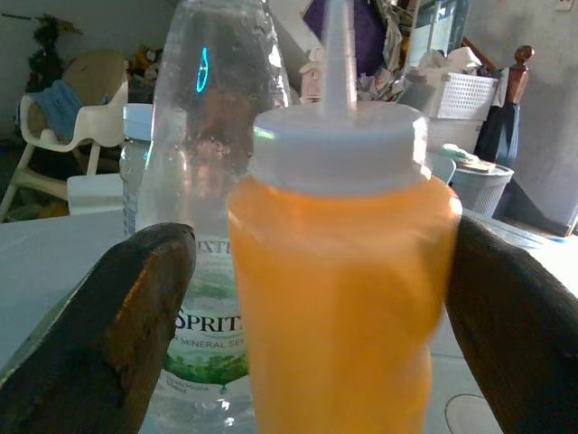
Question: Of point [320, 215] and point [176, 354], which is a longer way from the camera? Reply in plain English.
Answer: Of point [320, 215] and point [176, 354], the one with the larger depth is point [176, 354].

Question: Which is further off, point [350, 193] or point [175, 121]? Reply in plain English.
Answer: When point [350, 193] and point [175, 121] are compared by camera distance, the farther is point [175, 121].

Question: please estimate depth for the orange squeeze bottle at [340, 298]
Reply in plain English.
Answer: The camera is separated from the orange squeeze bottle at [340, 298] by 2.6 inches.

